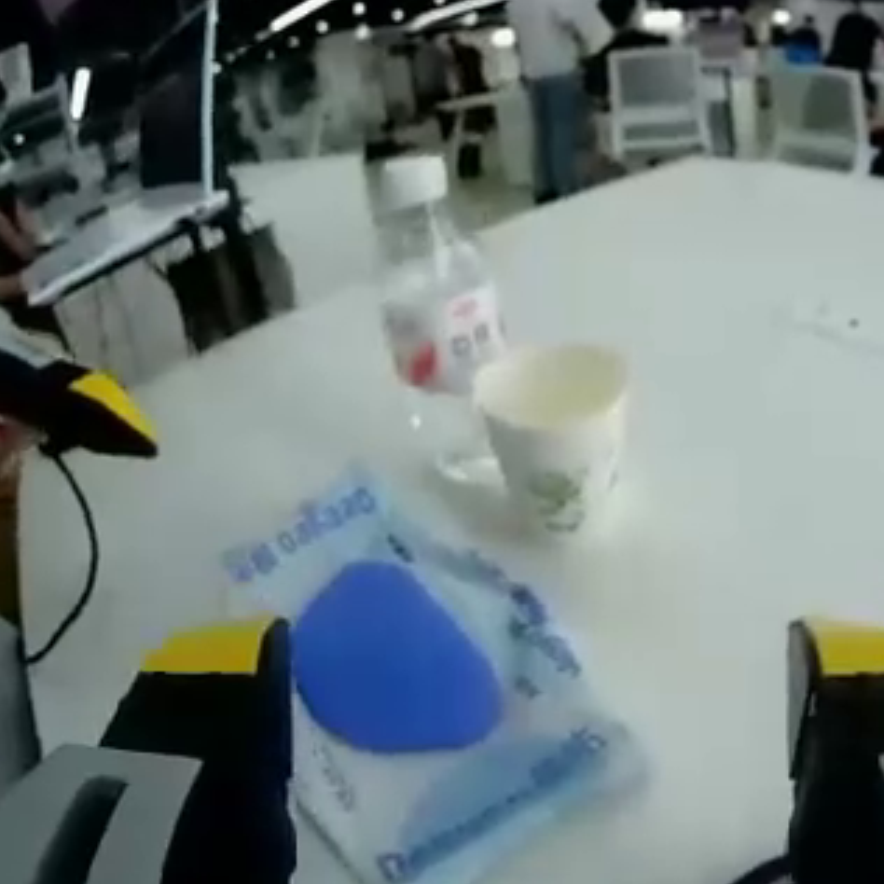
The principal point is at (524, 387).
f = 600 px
Tell me the x, y and z of the white paper cup as seen from the camera, in cm, with x right, y down, z forward.
(0.8, 1.5, 27.1)
How many cm is the blue tissue packet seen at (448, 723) from the camera along each axis? The axes are x right, y down, z forward; give signed x, y, z.
(-3.1, 13.1, 18.9)
Estimate where the bottle is relative to the camera in 3D, returning x, y, z in cm with axes x right, y down, z forward.
(-4.3, -2.7, 28.4)
